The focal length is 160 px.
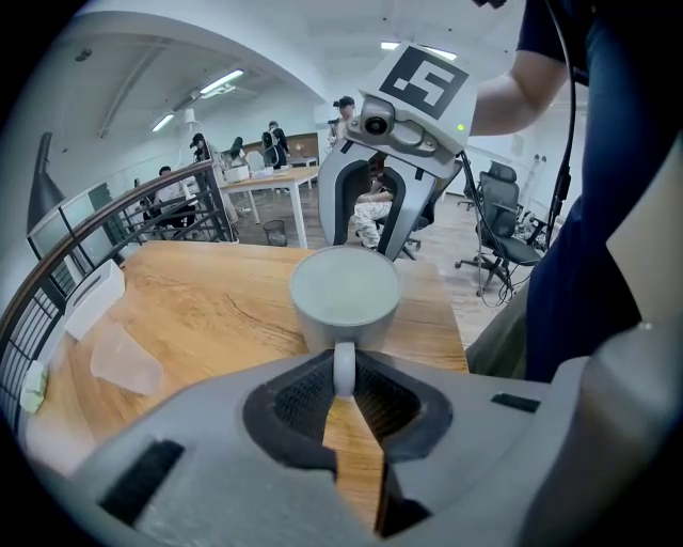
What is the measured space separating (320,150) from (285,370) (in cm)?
454.5

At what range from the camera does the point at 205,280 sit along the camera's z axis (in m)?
0.244

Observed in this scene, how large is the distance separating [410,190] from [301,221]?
134.2 centimetres

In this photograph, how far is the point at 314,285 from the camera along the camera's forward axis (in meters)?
0.117

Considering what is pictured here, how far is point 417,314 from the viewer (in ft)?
0.638

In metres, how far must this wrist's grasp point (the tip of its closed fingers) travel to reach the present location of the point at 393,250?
0.085

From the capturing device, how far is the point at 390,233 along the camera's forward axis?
133 mm

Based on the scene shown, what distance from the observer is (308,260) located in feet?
0.442

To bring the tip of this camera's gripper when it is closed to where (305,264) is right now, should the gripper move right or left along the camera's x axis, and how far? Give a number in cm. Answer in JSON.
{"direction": "left", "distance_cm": 3.7}

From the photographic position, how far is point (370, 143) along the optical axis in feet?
0.386

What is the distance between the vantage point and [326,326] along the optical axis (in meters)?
0.103

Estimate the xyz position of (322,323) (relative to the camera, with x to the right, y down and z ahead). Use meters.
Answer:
(-0.012, 0.035, 0.103)

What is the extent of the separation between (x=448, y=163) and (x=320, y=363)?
180mm

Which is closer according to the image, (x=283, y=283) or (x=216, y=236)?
(x=283, y=283)

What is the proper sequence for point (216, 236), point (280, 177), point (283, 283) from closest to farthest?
point (283, 283) < point (280, 177) < point (216, 236)

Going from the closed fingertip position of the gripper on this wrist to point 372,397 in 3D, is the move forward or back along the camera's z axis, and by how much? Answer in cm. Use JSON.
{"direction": "back", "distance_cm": 3.2}

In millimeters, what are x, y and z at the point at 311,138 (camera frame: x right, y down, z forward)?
(-723, -3271, 3290)

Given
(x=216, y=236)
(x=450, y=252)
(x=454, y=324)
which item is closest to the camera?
(x=454, y=324)

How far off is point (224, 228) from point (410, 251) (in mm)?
1846

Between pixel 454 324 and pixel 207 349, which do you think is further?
pixel 454 324

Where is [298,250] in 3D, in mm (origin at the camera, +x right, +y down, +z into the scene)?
(-82, -39, 308)

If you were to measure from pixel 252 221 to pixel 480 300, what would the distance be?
121.16 inches

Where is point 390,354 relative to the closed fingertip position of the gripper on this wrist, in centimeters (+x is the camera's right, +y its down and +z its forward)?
(4.5, 3.6, 4.8)

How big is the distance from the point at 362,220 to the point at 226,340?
3.894 feet

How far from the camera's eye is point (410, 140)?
0.331ft

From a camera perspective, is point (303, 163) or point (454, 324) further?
point (303, 163)

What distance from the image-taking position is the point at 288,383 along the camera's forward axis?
0.199 feet
